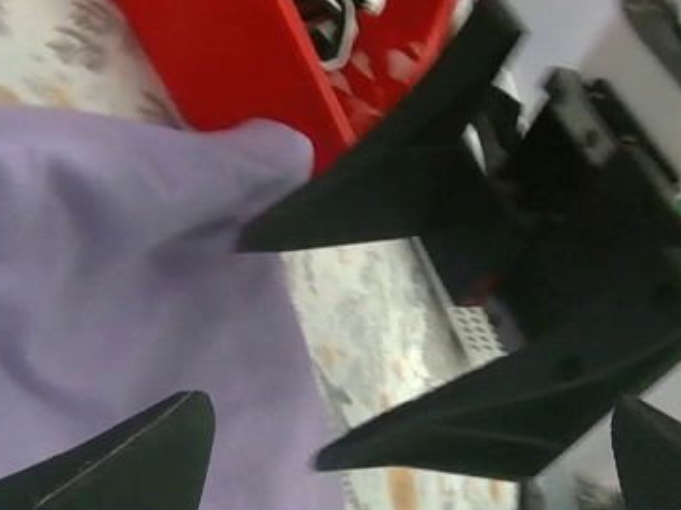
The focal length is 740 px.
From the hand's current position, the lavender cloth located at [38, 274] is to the left.
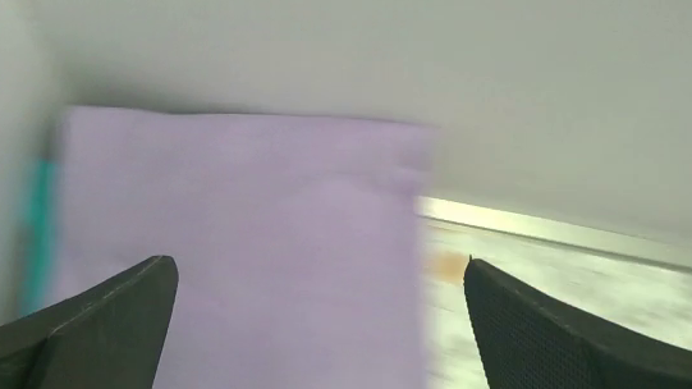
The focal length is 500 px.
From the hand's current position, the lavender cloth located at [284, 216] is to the left.
